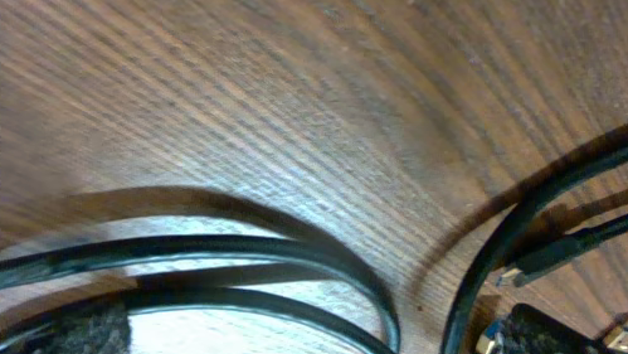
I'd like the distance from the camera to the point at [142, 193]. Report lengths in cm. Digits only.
8.9
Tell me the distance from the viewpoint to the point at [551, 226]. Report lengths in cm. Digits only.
13.3
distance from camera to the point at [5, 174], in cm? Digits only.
7.9
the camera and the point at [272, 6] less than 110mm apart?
Yes
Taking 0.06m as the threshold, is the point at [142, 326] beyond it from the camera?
Yes
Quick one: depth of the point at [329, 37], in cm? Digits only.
8.1
